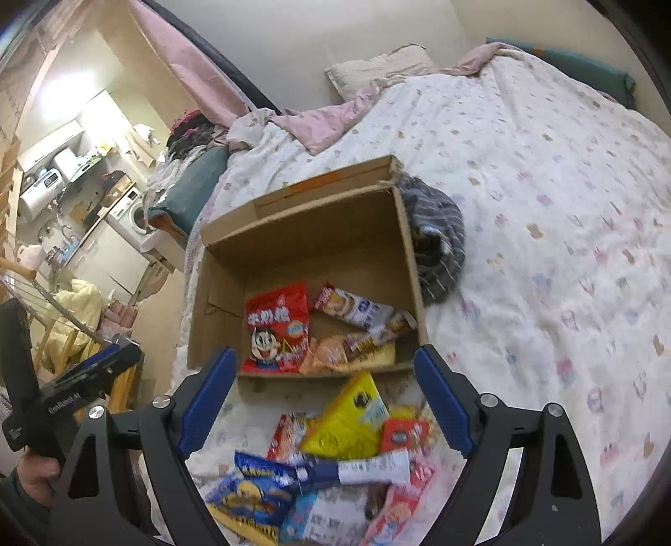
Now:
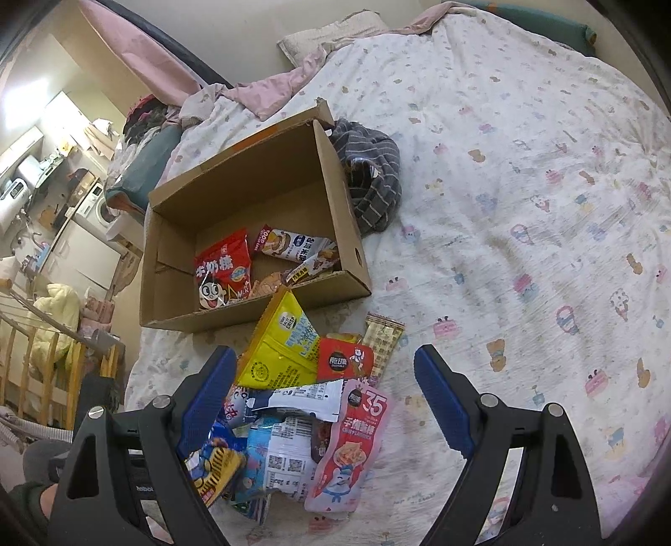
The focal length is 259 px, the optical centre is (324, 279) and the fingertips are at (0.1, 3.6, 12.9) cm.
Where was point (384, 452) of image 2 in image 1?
[426, 510]
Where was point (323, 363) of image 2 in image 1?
[386, 437]
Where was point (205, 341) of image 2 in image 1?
[252, 388]
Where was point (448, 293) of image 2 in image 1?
[500, 373]
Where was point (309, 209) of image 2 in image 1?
[373, 273]
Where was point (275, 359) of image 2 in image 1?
[346, 433]
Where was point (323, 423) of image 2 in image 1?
[382, 489]
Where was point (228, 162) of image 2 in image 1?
[295, 214]
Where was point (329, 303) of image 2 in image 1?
[390, 372]
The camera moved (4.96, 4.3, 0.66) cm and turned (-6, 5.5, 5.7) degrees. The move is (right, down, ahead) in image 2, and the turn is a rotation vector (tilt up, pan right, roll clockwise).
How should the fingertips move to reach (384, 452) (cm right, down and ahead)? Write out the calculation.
Match in image 1: (426, 510)
Lens distortion: too large to triangulate
Depth ≈ 17.7 cm
Right of the camera ≈ 5.0 cm
Down from the camera ≈ 14.3 cm
Offset = (right, down, depth) - fingertips = (5.0, 14.3, 17.7) - (0.1, 3.6, 12.9) = (4.9, 10.7, 4.8) cm
Is that point where the fingertips would close? no
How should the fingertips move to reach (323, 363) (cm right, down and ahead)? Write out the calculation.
Match in image 1: (386, 437)
Lens distortion: too large to triangulate
Depth ≈ 19.2 cm
Right of the camera ≈ -0.1 cm
Down from the camera ≈ 6.4 cm
Offset = (right, down, depth) - fingertips = (-0.1, 6.4, 19.2) - (0.1, 3.6, 12.9) = (-0.2, 2.8, 6.3) cm
Is that point where the fingertips would close? no
